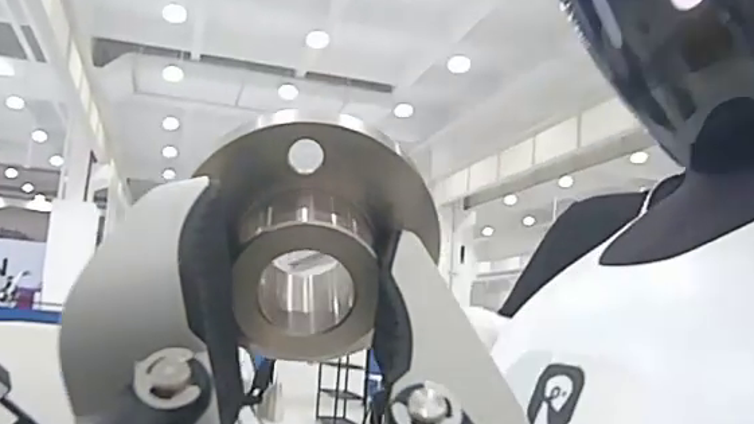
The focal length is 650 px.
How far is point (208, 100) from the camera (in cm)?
815.3
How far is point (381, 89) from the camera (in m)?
7.859
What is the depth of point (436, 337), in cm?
10.3
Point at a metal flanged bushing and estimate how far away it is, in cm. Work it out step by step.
Location: (311, 195)
Edge pixels: (297, 113), (356, 349)
Apparent span = sqrt((356 - 297)**2 + (349 - 113)**2) = 243 px
Physical span ~ 5.1 cm
Depth = focal length * physical span / apparent span = 650 * 5.1 / 243 = 13.6 cm
